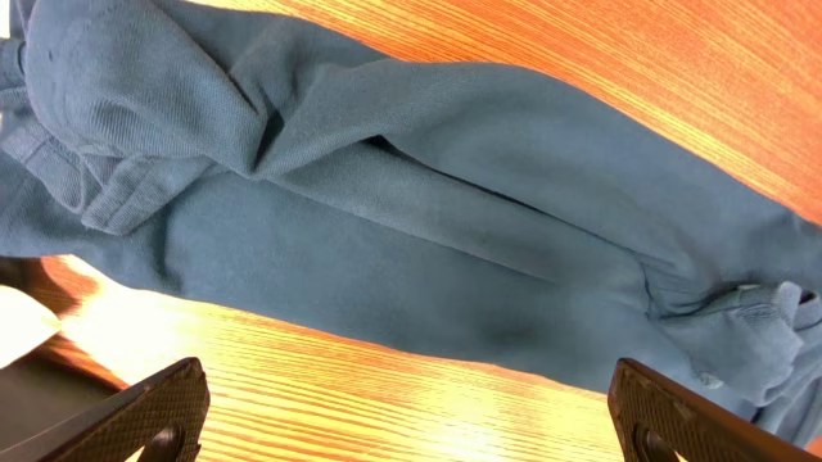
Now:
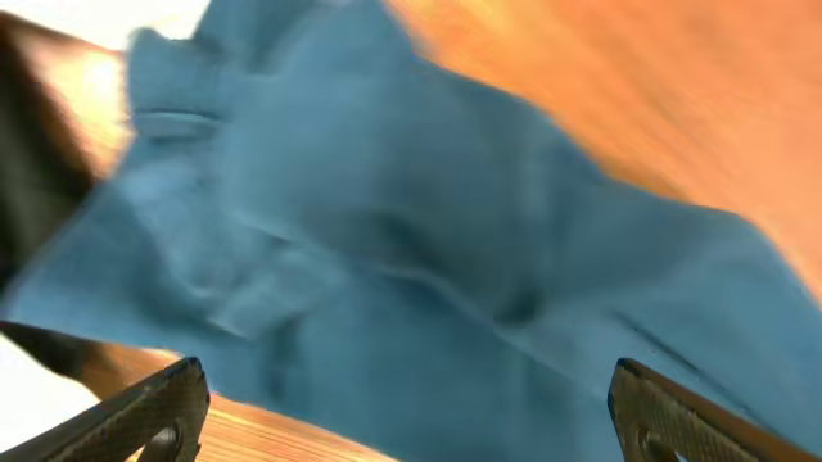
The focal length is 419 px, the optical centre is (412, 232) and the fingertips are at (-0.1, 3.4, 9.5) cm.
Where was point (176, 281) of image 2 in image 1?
[61, 205]
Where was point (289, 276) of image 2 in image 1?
[131, 183]
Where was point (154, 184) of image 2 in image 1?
[27, 142]
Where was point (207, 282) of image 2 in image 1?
[78, 202]
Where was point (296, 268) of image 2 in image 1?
[131, 176]
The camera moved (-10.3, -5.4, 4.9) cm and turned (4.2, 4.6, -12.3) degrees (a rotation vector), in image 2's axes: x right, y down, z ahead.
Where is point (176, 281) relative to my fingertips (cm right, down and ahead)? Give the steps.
Same point in image 1: (61, 205)
Lens distortion: small
Corrected for the turn = (61, 205) rotated by (-4.2, -4.6, 12.3) degrees = (15, 152)
Parallax in x = 15 − 176 = -161 px
Pixels from centre = 15 − 412 = -397 px
Depth = (focal length × move right − pixels from centre × move ahead) ÷ parallax = (419 × (-10.3) − (-397) × 4.9) ÷ (-161) = (-4315.7 − (-1945.3)) ÷ (-161) = -2370.4 ÷ (-161) = 14.7 cm
Right of the camera = (x − centre x) × depth ÷ focal length = (176 − 412) × 14.7 ÷ 419 = -8.3 cm
Down from the camera = (y − centre y) × depth ÷ focal length = (281 − 232) × 14.7 ÷ 419 = 1.7 cm
Offset = (right, down, depth) − fingertips = (-8.3, 1.7, 14.7) − (-0.1, 3.4, 9.5) = (-8.2, -1.7, 5.2) cm
Between the fingers? no
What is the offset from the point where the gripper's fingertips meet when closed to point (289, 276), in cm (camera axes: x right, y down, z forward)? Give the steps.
Same point in image 1: (131, 183)
Lens distortion: small
Corrected for the turn = (131, 183) rotated by (-4.2, -4.6, 12.3) degrees = (98, 147)
Parallax in x = 98 − 289 = -191 px
Pixels from centre = 98 − 412 = -314 px
Depth = (focal length × move right − pixels from centre × move ahead) ÷ parallax = (419 × (-10.3) − (-314) × 4.9) ÷ (-191) = (-4315.7 − (-1538.6)) ÷ (-191) = -2777.1 ÷ (-191) = 14.5 cm
Right of the camera = (x − centre x) × depth ÷ focal length = (289 − 412) × 14.5 ÷ 419 = -4.3 cm
Down from the camera = (y − centre y) × depth ÷ focal length = (276 − 232) × 14.5 ÷ 419 = 1.5 cm
Offset = (right, down, depth) − fingertips = (-4.3, 1.5, 14.5) − (-0.1, 3.4, 9.5) = (-4.2, -1.9, 5.0) cm
Between the fingers? no
